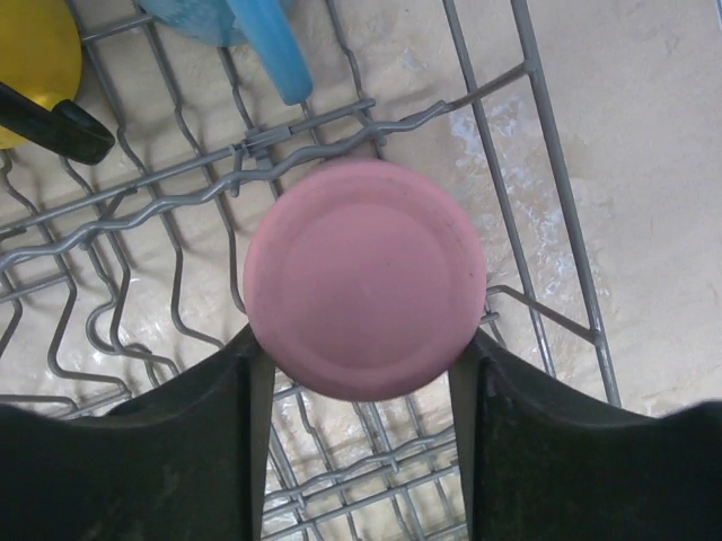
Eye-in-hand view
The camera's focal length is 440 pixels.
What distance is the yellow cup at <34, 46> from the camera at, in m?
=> Depth: 0.172 m.
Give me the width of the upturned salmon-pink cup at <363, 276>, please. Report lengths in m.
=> Something like 0.061 m.
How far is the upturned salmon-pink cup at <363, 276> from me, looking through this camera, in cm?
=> The upturned salmon-pink cup at <363, 276> sits about 11.0 cm away.
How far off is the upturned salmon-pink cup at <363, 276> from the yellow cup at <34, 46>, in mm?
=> Straight line: 170 mm.
